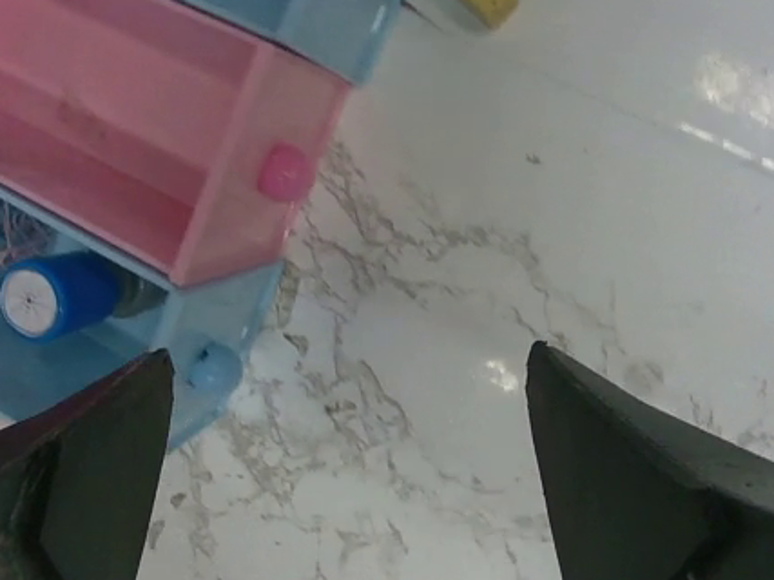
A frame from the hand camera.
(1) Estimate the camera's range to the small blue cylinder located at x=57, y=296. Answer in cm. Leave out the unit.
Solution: 23.0
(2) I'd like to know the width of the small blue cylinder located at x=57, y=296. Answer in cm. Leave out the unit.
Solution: 2.7
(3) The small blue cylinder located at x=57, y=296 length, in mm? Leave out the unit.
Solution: 40
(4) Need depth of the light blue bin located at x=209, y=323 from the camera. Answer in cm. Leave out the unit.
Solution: 23.3
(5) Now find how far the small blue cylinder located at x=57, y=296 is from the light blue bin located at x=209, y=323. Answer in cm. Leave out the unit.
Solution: 5.0
